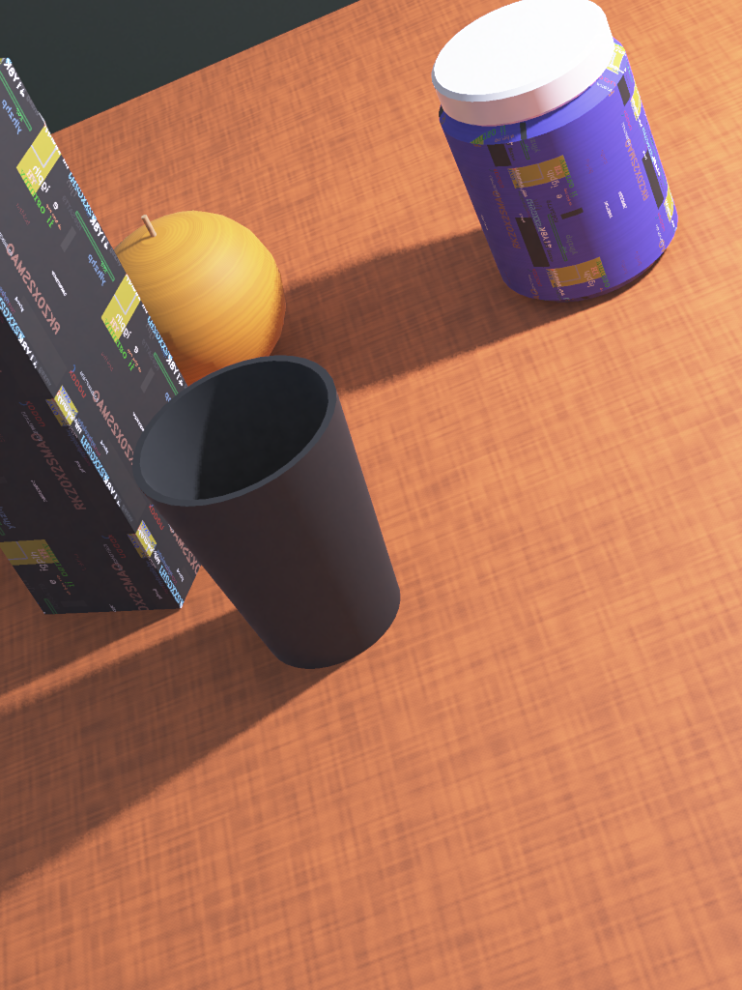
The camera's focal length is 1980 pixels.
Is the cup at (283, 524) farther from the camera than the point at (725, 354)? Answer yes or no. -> No
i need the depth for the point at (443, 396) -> The camera is separated from the point at (443, 396) by 81.6 cm.
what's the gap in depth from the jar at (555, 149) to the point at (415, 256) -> How much farther the point at (415, 256) is than the jar at (555, 149) from the camera: 12.5 cm.
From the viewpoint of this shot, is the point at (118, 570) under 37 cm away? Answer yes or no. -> No
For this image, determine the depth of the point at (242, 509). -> The range from the camera to the point at (242, 509) is 65.9 cm.
